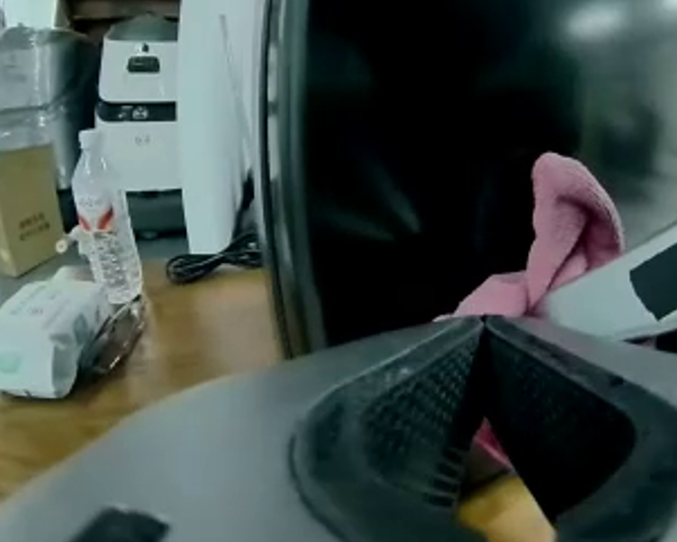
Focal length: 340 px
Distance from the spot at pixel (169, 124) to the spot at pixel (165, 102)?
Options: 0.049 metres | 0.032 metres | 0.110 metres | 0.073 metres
0.110 metres
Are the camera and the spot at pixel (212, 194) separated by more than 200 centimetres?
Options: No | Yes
No
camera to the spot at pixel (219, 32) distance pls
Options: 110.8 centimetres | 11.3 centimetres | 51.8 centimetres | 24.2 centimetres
110.8 centimetres
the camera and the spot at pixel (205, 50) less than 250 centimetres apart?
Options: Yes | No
Yes
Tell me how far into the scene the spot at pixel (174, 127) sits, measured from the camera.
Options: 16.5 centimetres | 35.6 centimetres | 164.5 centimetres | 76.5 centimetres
164.5 centimetres
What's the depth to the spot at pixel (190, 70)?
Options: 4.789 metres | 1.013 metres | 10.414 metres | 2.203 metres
1.013 metres
